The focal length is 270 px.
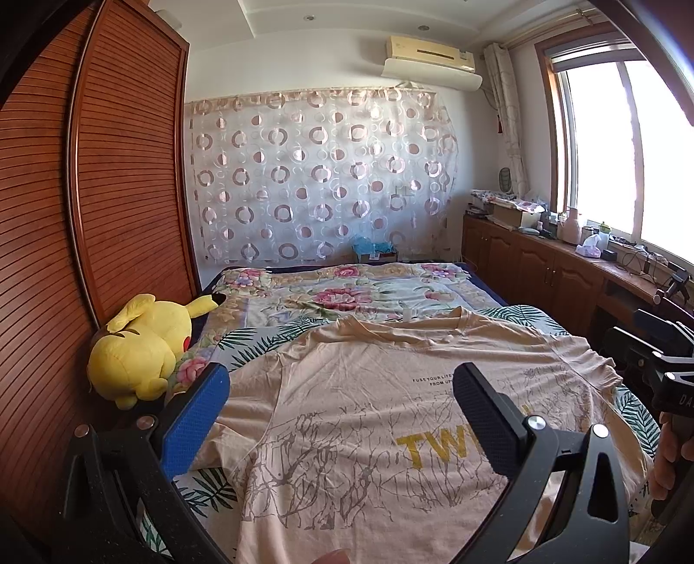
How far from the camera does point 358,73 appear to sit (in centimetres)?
161.9

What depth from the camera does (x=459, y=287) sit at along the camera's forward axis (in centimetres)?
127.2

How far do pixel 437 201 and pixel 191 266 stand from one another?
187.4 cm

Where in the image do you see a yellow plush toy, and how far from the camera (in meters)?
(143, 352), 0.489 meters

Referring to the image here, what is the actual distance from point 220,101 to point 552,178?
2.619 meters

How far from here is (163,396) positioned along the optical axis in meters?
0.531

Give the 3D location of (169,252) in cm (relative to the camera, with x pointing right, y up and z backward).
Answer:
(-74.1, 16.4, -98.3)

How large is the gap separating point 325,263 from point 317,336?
1786 millimetres

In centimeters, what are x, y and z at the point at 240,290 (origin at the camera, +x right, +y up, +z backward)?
(-49.5, 0.3, -126.1)

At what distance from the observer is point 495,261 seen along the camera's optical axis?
175.4 cm

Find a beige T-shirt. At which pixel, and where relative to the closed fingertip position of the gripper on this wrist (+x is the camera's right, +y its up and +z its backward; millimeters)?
[373,391], offset (42, -92, -190)

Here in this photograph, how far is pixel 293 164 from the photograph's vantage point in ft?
6.133

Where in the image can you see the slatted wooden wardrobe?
(87, 217)

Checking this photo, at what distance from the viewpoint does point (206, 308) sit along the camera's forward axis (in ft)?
2.529

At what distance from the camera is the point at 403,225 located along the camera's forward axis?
6.947 feet

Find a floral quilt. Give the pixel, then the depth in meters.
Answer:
(347, 291), 1.276 meters

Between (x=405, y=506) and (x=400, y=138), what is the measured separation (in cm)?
222.1

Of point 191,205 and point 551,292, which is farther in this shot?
point 191,205

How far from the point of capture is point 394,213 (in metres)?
2.086

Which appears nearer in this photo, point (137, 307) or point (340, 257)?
point (137, 307)

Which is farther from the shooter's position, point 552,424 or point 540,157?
point 540,157
